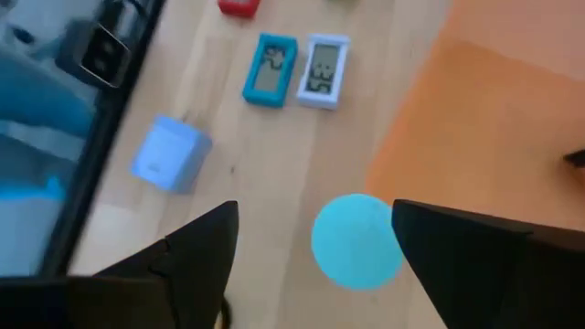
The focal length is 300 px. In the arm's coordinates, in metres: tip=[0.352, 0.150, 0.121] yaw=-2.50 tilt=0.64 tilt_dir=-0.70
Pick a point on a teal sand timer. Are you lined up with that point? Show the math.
Teal sand timer: pixel (356, 239)
Going straight down, the gripper lands at: (324, 221)
Error right in the image ≈ 0.015 m
Error up in the image ≈ -0.009 m
Image right, in the arm's axes = (cos(yaw), sin(yaw)) = (cos(-2.50), sin(-2.50)) = (-0.801, -0.598)
Image up, in the arm's axes = (-sin(yaw), cos(yaw)) = (0.598, -0.801)
Move = error right · image right + error up · image up = 0.015 · (-0.801, -0.598) + (-0.009) · (0.598, -0.801) = (-0.017, -0.002) m
New position = tip + move = (0.352, 0.150) + (-0.017, -0.002) = (0.335, 0.148) m
Distance to move = √((-0.017)² + (-0.002)²) = 0.017 m
Lined up (within 0.02 m)? 0.017 < 0.02, so yes
